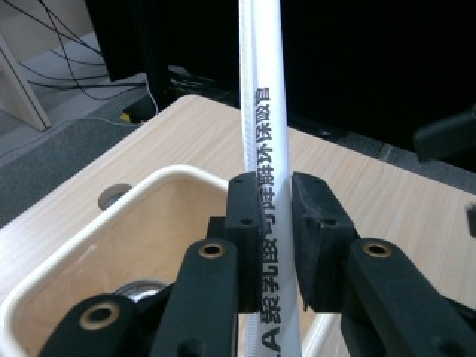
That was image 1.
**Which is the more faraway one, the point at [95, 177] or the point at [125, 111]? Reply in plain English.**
From the camera's viewpoint, the farther of the point at [95, 177] and the point at [125, 111] is the point at [125, 111].

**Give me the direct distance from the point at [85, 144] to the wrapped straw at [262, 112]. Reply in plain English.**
In the real scene, the point at [85, 144] and the wrapped straw at [262, 112] are separated by 160.6 cm, point to point.

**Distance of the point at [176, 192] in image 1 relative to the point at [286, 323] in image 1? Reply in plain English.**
Going straight from the point at [286, 323] in image 1 to the point at [176, 192] in image 1 covers 18.4 cm.

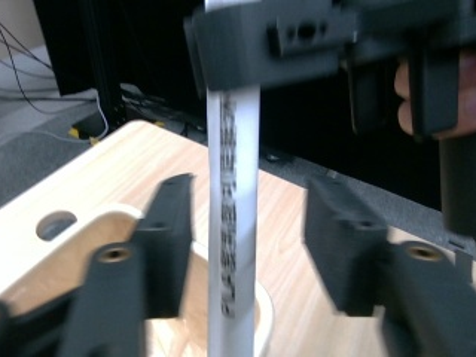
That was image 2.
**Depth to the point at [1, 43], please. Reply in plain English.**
Judging by eye, the point at [1, 43] is 139.4 cm from the camera.

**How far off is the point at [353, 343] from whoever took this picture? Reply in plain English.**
From the lens, the point at [353, 343] is about 34.4 cm away.

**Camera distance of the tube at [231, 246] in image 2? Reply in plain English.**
The depth of the tube at [231, 246] in image 2 is 10.9 cm.

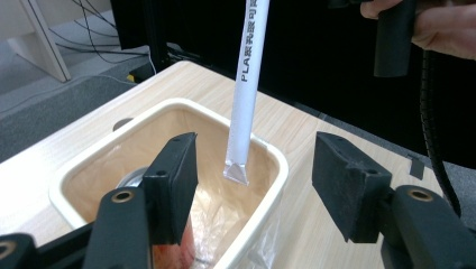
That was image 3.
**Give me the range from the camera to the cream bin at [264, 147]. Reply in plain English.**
In camera coordinates, the cream bin at [264, 147] has a depth of 23.7 cm.

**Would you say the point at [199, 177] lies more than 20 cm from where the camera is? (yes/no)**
Yes

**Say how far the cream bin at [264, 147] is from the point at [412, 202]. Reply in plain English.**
The real-world distance between the cream bin at [264, 147] and the point at [412, 202] is approximately 17.6 cm.

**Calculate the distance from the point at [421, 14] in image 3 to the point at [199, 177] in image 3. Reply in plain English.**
The straight-line distance between the point at [421, 14] in image 3 and the point at [199, 177] in image 3 is 29.7 cm.

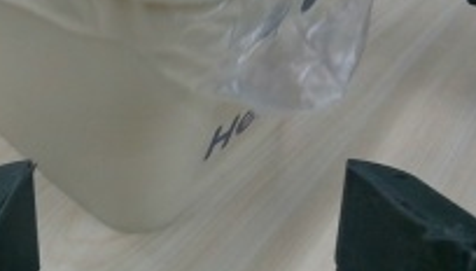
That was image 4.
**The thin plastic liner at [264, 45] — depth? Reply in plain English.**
The depth of the thin plastic liner at [264, 45] is 17.6 cm.

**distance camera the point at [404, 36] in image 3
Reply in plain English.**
The depth of the point at [404, 36] in image 3 is 18.0 cm.

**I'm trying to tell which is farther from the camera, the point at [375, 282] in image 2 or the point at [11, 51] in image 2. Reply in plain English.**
As for the point at [375, 282] in image 2 and the point at [11, 51] in image 2, the farther away is the point at [11, 51] in image 2.

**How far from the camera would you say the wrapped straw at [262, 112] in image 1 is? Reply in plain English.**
The camera sees the wrapped straw at [262, 112] in image 1 at a depth of 11.4 cm.

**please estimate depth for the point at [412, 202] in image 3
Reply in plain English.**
The distance between the lens and the point at [412, 202] in image 3 is 6.2 cm.

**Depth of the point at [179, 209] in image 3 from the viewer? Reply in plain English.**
From where the picture was taken, the point at [179, 209] in image 3 is about 7.7 cm away.

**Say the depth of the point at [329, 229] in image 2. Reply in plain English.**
The distance from the camera to the point at [329, 229] in image 2 is 8.2 cm.

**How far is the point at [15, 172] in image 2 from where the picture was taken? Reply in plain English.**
Along the camera's viewing axis, the point at [15, 172] in image 2 is 135.6 cm out.

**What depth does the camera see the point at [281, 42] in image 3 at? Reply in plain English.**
The camera is separated from the point at [281, 42] in image 3 by 102.8 cm.

